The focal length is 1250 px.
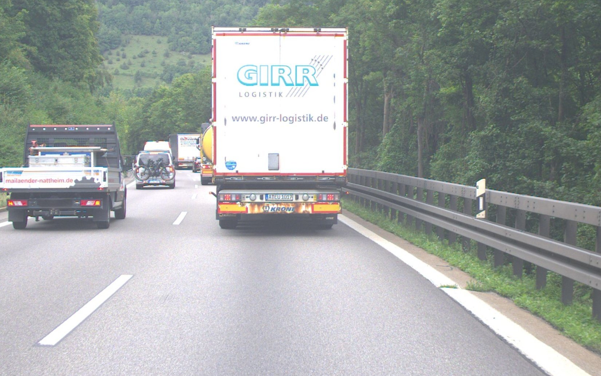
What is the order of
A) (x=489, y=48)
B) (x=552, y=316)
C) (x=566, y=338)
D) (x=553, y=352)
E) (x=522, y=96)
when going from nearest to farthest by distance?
(x=553, y=352) → (x=566, y=338) → (x=552, y=316) → (x=522, y=96) → (x=489, y=48)

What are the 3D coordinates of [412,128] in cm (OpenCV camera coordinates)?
(503, -266, 5628)

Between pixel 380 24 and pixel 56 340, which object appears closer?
pixel 56 340

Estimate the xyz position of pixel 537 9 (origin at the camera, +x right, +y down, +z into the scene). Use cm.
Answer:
(638, -476, 3365)

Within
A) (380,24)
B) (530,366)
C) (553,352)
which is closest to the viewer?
(530,366)

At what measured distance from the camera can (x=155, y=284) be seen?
14.9 meters

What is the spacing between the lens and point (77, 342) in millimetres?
10224

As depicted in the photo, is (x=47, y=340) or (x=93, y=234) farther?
(x=93, y=234)

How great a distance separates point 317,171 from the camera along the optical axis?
2270cm

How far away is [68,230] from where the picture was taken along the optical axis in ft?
80.0

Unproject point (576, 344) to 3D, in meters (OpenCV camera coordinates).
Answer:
(2.44, 1.37, 11.06)

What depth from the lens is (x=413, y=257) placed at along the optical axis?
61.8 ft

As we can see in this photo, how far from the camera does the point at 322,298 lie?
13583 mm

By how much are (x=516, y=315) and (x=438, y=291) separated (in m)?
1.77

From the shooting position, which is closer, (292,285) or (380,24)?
(292,285)

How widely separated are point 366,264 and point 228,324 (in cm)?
637

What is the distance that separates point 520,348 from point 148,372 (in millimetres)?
3195

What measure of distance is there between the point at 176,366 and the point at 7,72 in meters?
64.2

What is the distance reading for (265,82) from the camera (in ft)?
74.2

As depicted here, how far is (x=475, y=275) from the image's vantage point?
16901 mm

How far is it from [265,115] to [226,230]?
127 inches

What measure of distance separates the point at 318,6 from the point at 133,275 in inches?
2171

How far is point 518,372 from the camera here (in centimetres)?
920
